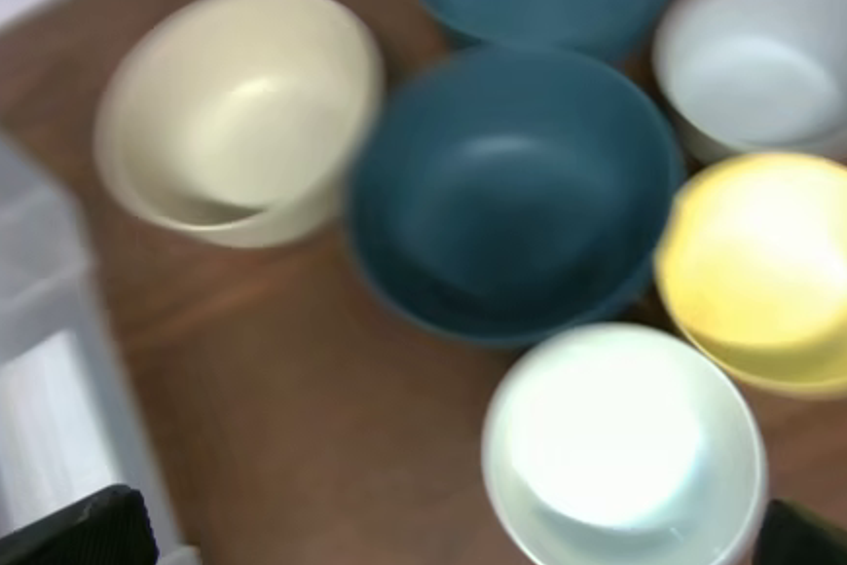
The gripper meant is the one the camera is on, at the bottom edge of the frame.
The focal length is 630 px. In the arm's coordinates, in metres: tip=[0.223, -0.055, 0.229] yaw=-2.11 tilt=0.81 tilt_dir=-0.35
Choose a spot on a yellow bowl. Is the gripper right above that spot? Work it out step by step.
Yellow bowl: at (797, 277)
Spot straight below the gripper: (535, 552)
Error right in the picture ≈ 0.144 m
Error up in the picture ≈ 0.139 m
Picture right, in the arm's axes = (cos(yaw), sin(yaw)) = (cos(-2.11), sin(-2.11)) = (-0.513, -0.858)
Picture up, in the arm's axes = (-sin(yaw), cos(yaw)) = (0.858, -0.513)
Move = error right * picture right + error up * picture up = 0.144 * (-0.513, -0.858) + 0.139 * (0.858, -0.513) = (0.045, -0.195) m
Goal = tip + move = (0.223, -0.055) + (0.045, -0.195) = (0.268, -0.250) m
Length of the move = sqrt(0.045^2 + (-0.195)^2) = 0.200 m
Lined up (within 0.02 m)? 0.200 >= 0.02, so no
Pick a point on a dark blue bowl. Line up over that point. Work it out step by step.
Dark blue bowl: at (581, 8)
Spot straight below the gripper: (535, 552)
Error right in the picture ≈ 0.044 m
Error up in the picture ≈ 0.337 m
Picture right, in the arm's axes = (cos(yaw), sin(yaw)) = (cos(-2.11), sin(-2.11)) = (-0.513, -0.858)
Picture up, in the arm's axes = (-sin(yaw), cos(yaw)) = (0.858, -0.513)
Move = error right * picture right + error up * picture up = 0.044 * (-0.513, -0.858) + 0.337 * (0.858, -0.513) = (0.267, -0.211) m
Goal = tip + move = (0.223, -0.055) + (0.267, -0.211) = (0.490, -0.266) m
Length of the move = sqrt(0.267^2 + (-0.211)^2) = 0.340 m
Lined up to begin with (within 0.02 m)? 0.340 >= 0.02, so no
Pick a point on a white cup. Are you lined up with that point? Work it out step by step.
White cup: at (781, 53)
Spot straight below the gripper: (535, 552)
Error right in the picture ≈ 0.159 m
Error up in the picture ≈ 0.283 m
Picture right, in the arm's axes = (cos(yaw), sin(yaw)) = (cos(-2.11), sin(-2.11)) = (-0.513, -0.858)
Picture up, in the arm's axes = (-sin(yaw), cos(yaw)) = (0.858, -0.513)
Move = error right * picture right + error up * picture up = 0.159 * (-0.513, -0.858) + 0.283 * (0.858, -0.513) = (0.161, -0.282) m
Goal = tip + move = (0.223, -0.055) + (0.161, -0.282) = (0.384, -0.337) m
Length of the move = sqrt(0.161^2 + (-0.282)^2) = 0.325 m
Lined up (within 0.02 m)? 0.325 >= 0.02, so no
